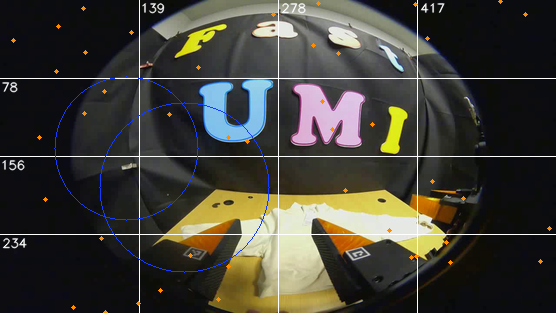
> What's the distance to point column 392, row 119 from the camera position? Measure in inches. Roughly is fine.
21 inches
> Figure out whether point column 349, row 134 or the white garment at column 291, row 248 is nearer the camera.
The white garment at column 291, row 248
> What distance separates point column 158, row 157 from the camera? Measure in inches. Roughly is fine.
22 inches
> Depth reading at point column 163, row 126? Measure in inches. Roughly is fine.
22 inches
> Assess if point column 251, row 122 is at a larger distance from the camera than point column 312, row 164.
No
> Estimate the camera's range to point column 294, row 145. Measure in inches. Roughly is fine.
24 inches
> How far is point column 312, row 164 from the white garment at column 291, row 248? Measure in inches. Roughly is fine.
17 inches
